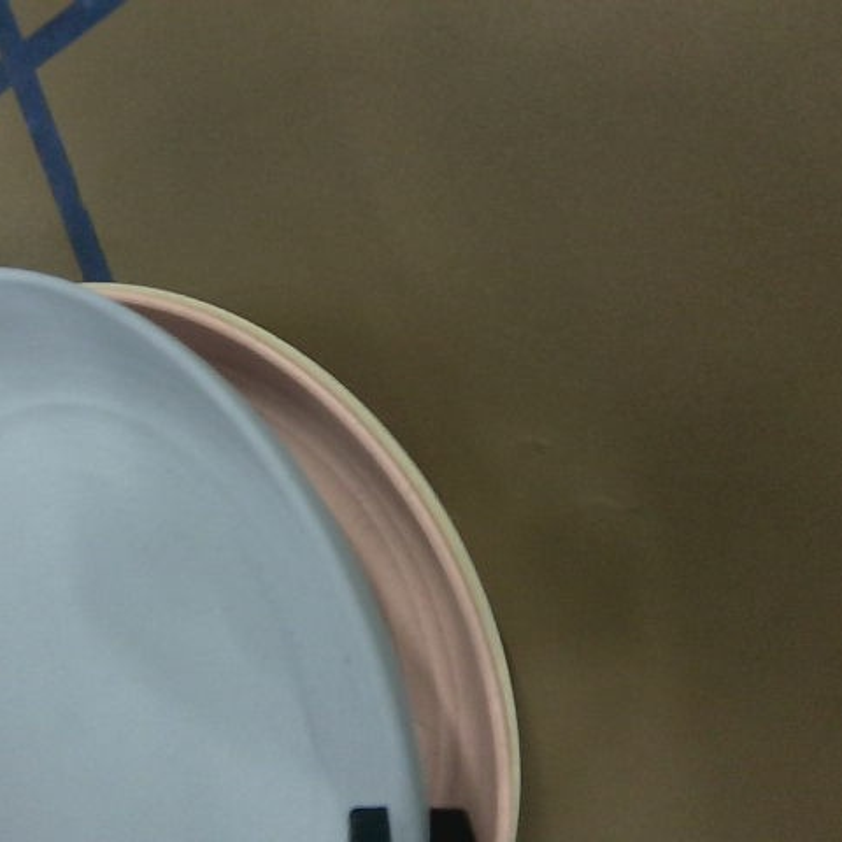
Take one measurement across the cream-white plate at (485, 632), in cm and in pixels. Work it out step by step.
Physical size ≈ 14.2 cm
Edge pixels: (201, 302), (520, 778)
Size in the image = sqrt((520 - 201)^2 + (778 - 302)^2) = 573 px
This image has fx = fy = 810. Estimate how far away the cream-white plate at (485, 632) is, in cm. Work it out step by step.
Distance from the camera = focal length * physical size / size in the image = 810 * 14.2 / 573 = 20.1 cm
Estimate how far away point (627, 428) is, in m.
0.191
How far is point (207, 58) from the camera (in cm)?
22.3
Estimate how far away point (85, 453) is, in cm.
20.9
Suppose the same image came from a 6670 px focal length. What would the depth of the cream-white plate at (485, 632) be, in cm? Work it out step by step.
Distance from the camera = focal length * physical size / size in the image = 6670 * 14.2 / 573 = 165.3 cm
